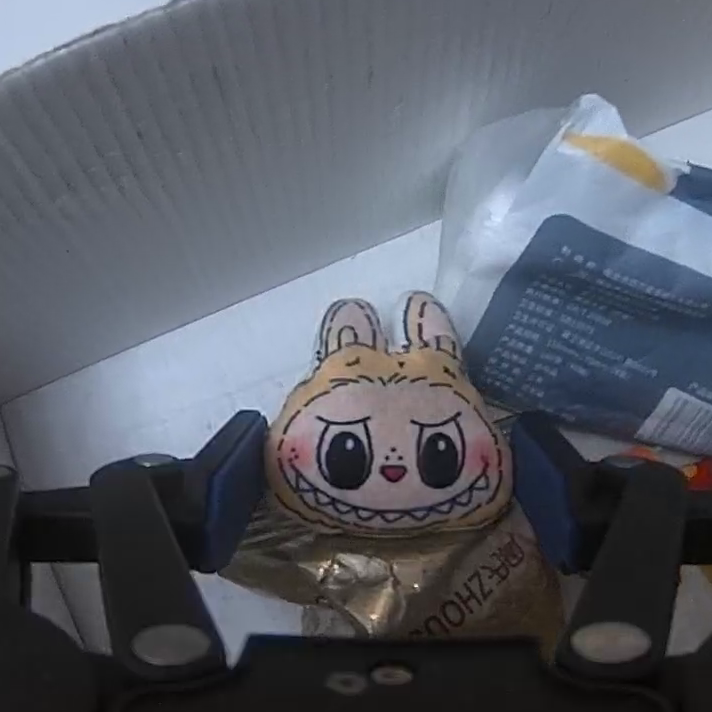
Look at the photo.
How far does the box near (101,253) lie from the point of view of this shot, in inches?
6.1 inches
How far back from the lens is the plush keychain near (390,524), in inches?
5.4 inches
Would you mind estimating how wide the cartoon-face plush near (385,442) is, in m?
0.043 metres
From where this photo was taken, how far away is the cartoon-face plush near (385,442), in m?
0.141 metres
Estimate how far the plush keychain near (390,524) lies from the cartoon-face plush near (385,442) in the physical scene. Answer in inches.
0.6 inches
